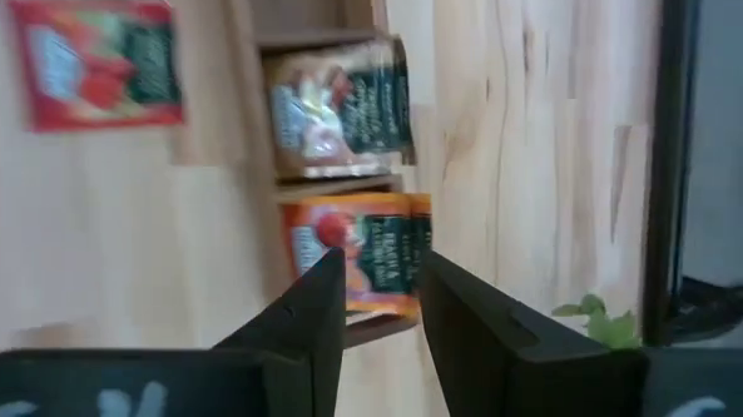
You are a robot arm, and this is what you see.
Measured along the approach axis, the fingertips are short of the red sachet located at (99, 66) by 4.8 in.
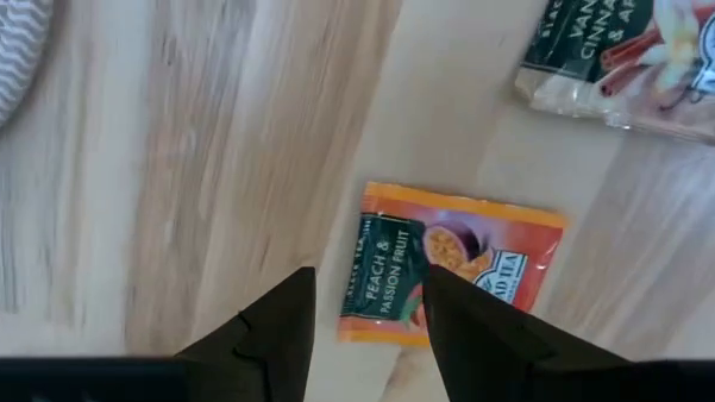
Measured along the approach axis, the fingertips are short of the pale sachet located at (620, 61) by 1.4 in.
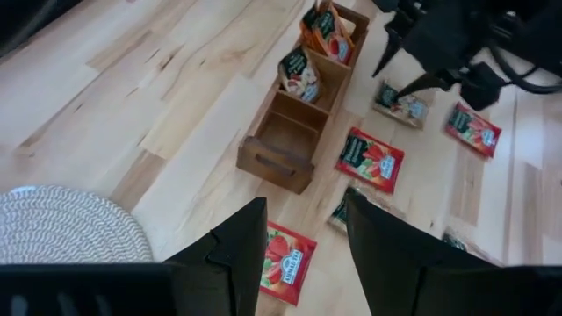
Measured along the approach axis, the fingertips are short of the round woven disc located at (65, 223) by 4.7 in.
